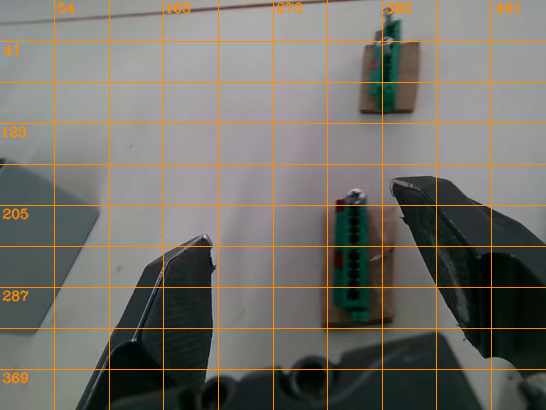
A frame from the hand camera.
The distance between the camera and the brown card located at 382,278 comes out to 120 millimetres.
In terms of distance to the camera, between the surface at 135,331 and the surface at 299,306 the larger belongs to the surface at 299,306.
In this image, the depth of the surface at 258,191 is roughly 149 millimetres.
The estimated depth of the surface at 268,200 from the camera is 145 millimetres.
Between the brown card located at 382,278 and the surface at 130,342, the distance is 88 millimetres.
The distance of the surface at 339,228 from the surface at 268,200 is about 33 millimetres.
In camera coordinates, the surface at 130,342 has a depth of 62 millimetres.
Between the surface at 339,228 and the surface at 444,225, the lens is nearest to the surface at 444,225.
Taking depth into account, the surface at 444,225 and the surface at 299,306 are 65 millimetres apart.
